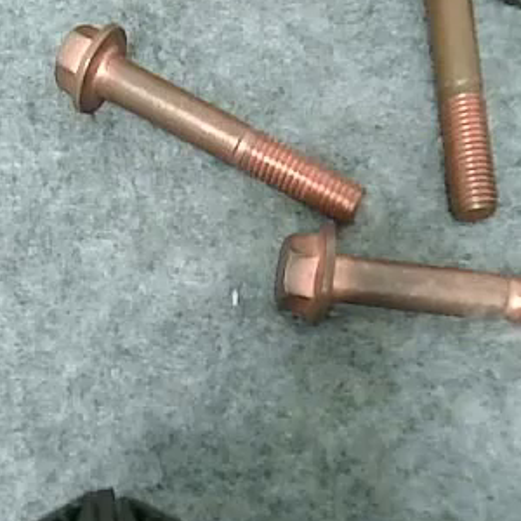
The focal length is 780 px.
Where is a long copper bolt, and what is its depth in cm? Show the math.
Position in the image: (94, 73)
Edges: (63, 45), (302, 202)
Apparent span = √((302 − 63)² + (202 − 45)²) = 286 px
Actual span ≈ 6.4 cm
Distance = focal length × actual span ÷ apparent span = 780 × 6.4 ÷ 286 = 17.5 cm
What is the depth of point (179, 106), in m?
0.175
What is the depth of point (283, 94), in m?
0.186
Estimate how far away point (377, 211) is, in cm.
17.6
